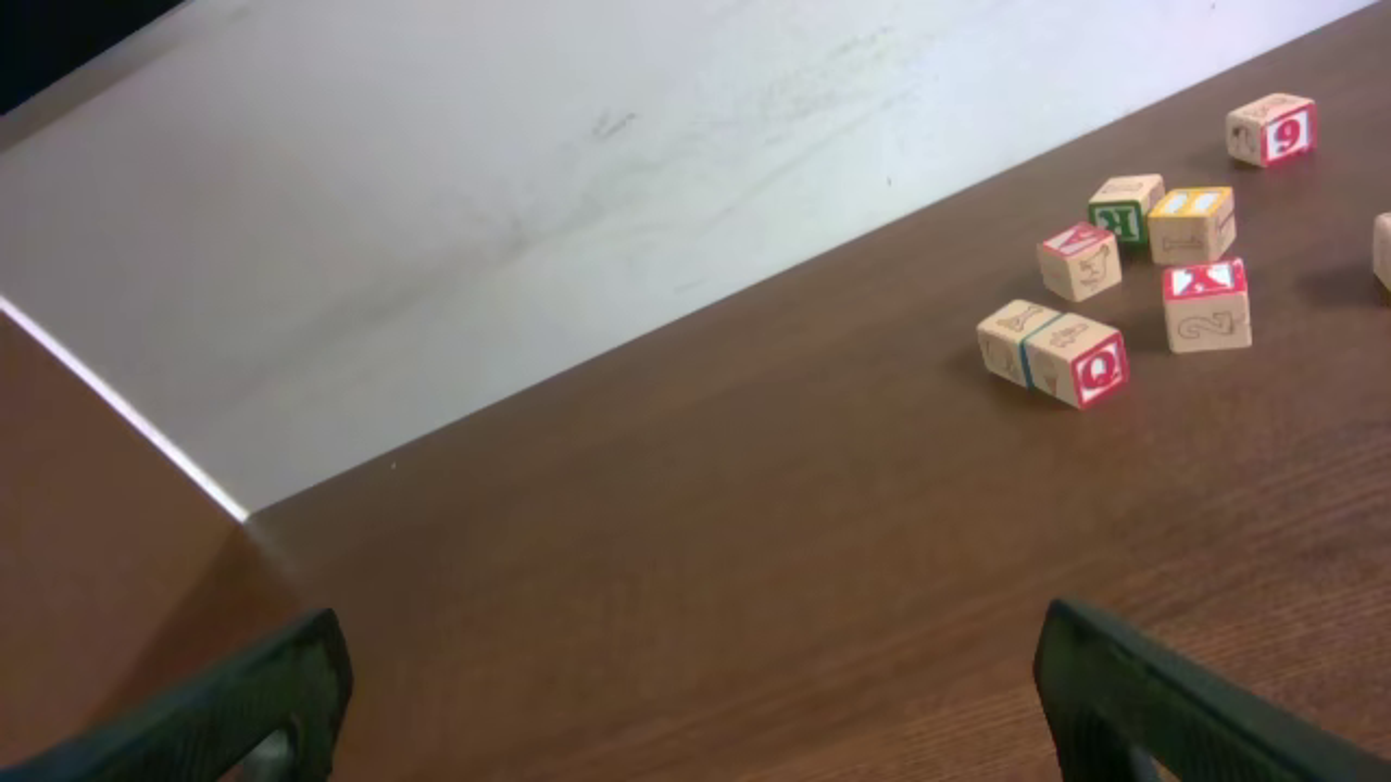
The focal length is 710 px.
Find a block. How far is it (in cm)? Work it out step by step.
Position in the image: (1272, 127)
Endpoints: (1261, 98), (1283, 159)
Apparent size = sqrt((1283 - 1261)^2 + (159 - 98)^2) = 65 px
Physical size: about 4.0 cm
Distance from the camera = focal length * physical size / apparent size = 710 * 4.0 / 65 = 43.7 cm
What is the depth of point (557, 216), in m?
0.584
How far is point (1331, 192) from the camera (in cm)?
38.0
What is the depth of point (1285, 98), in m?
0.416
